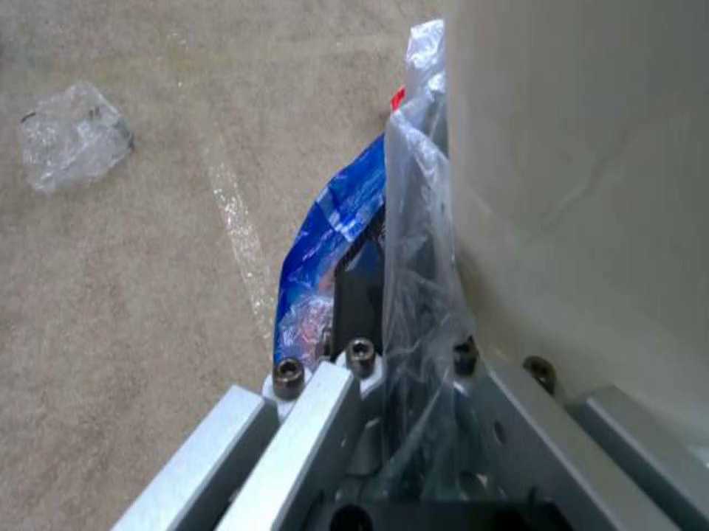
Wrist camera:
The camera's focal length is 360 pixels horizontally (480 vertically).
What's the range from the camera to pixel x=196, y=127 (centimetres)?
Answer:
60.2 cm
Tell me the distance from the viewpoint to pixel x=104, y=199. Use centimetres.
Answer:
50.2 cm
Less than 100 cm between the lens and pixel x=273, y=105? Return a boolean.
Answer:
true
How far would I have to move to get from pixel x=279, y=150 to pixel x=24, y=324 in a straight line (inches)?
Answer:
15.2 in
